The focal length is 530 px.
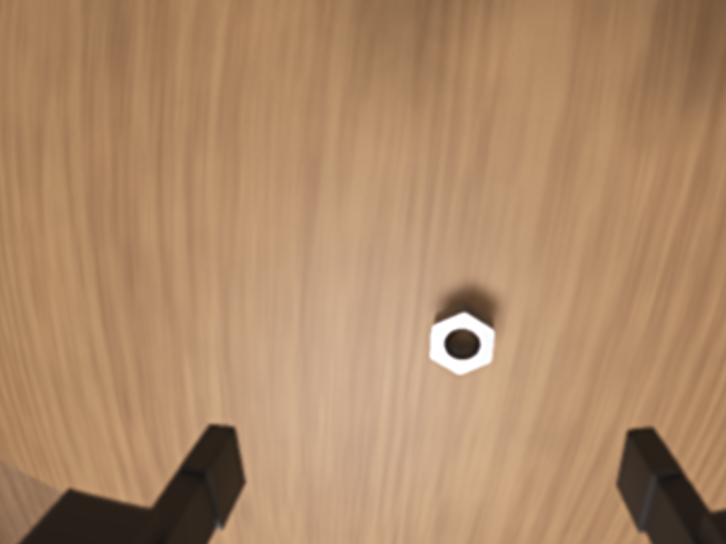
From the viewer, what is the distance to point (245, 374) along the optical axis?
0.201 metres

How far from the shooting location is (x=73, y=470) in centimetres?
25.6

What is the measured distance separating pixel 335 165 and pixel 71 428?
0.201 metres

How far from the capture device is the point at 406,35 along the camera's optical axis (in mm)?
146

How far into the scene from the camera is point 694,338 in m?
0.160

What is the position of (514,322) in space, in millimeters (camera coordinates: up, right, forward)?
(-17, 50, 171)

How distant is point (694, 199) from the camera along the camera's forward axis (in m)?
0.144

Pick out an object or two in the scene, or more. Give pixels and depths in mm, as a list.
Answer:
- nut [456,352]: 174 mm

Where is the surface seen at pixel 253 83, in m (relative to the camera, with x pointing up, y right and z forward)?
(0.060, -0.036, 0.161)

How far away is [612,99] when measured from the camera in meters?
0.140

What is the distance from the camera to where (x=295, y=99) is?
0.160 m

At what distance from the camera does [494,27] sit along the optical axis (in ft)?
0.459

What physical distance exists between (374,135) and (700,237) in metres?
0.112
